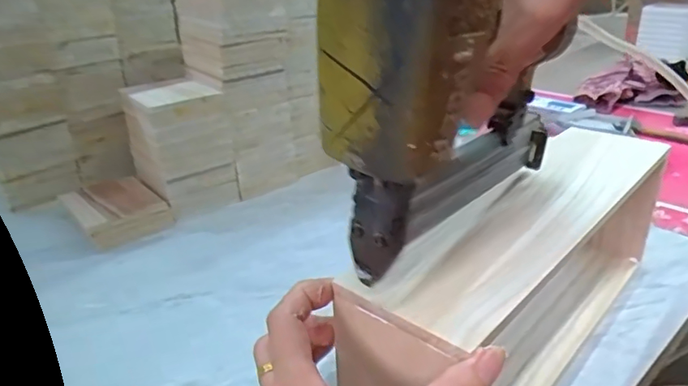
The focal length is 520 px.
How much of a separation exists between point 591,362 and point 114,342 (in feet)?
1.242

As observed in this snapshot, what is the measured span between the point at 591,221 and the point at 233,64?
0.423 metres

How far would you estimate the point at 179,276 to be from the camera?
0.514 m

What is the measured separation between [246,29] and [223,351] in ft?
1.167

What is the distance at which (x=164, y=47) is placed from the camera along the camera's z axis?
28.57 inches

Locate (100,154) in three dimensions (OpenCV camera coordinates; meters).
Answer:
(-0.328, -0.052, 0.702)

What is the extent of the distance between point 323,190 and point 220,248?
0.589ft

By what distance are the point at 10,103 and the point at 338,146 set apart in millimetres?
547

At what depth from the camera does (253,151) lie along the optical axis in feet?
2.149

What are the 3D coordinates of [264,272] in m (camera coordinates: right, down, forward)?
(-0.080, 0.079, 0.521)

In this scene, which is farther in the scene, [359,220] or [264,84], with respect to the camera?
[264,84]

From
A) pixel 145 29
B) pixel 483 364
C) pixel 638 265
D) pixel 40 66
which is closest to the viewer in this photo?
pixel 483 364

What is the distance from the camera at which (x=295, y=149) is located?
70.1cm

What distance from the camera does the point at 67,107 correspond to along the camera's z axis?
0.654 meters

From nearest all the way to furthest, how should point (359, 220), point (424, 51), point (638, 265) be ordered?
point (424, 51)
point (359, 220)
point (638, 265)

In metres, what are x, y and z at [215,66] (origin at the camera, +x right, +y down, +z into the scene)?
(-0.151, -0.149, 0.611)

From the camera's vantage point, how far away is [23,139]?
629 mm

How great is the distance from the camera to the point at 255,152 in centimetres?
65.7

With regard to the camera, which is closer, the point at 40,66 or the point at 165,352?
the point at 165,352

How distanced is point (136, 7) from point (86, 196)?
0.853ft

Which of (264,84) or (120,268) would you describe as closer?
(120,268)

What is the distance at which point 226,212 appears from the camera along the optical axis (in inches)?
25.26

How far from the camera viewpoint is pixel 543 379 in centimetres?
37.8
